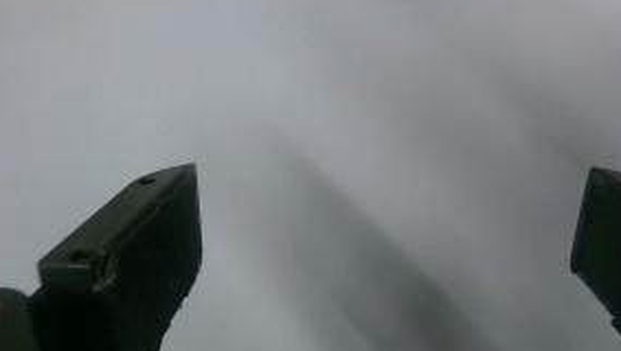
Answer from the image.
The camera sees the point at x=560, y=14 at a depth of 0.15 m.
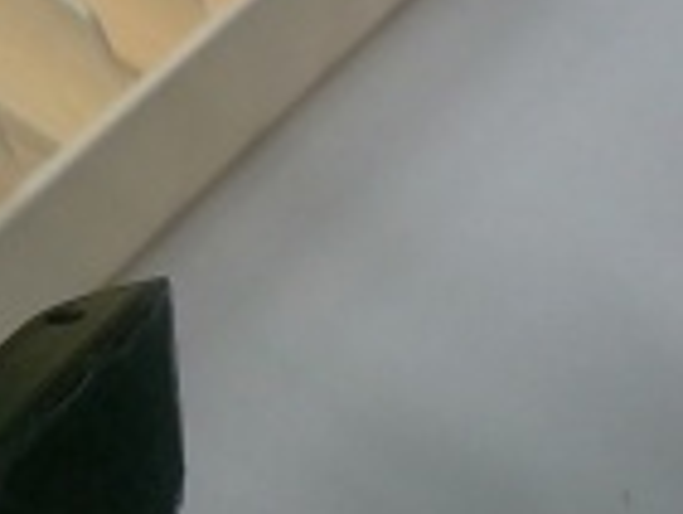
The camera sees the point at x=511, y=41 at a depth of 0.27 m.
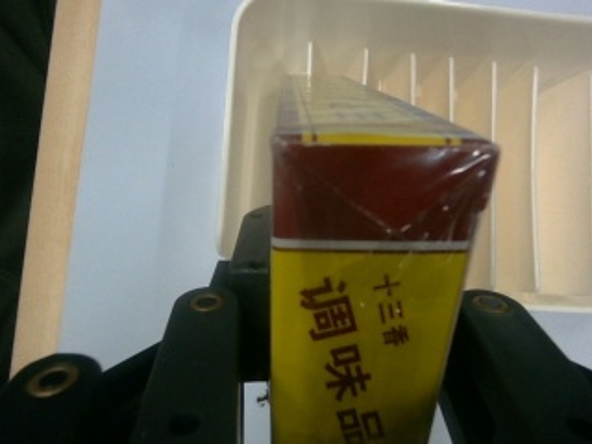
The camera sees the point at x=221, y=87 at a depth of 0.27 m.
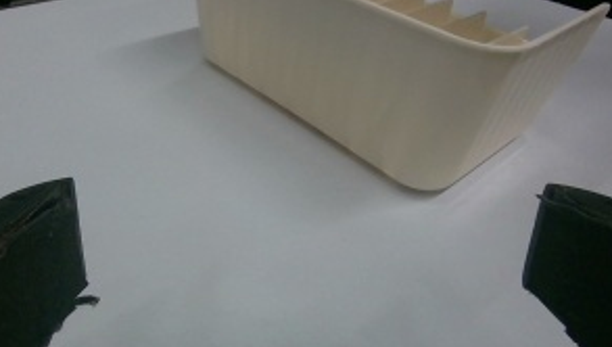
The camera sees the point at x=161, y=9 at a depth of 0.44 m.
